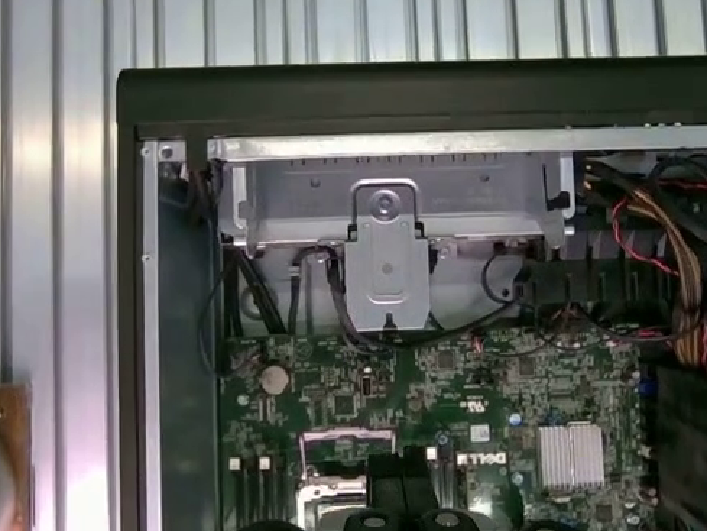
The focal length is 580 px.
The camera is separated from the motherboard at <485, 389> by 41.5cm.
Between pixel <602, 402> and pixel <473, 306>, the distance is 11.5cm.
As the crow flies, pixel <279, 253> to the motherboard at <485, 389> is 18.0cm.
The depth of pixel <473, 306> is 42.8cm.
